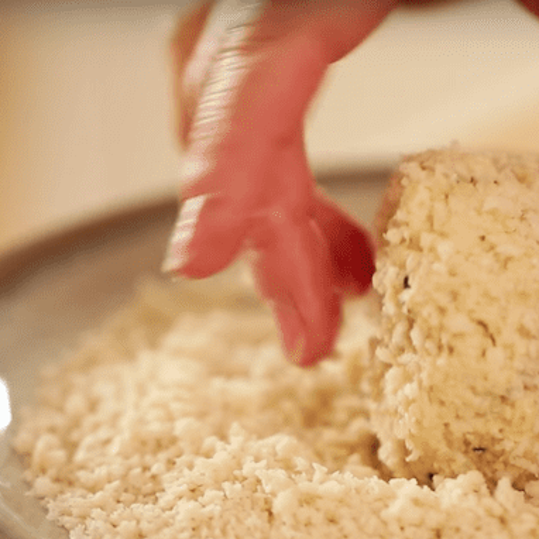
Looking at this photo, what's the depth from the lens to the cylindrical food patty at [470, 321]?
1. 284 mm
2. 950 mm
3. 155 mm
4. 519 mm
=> 1.
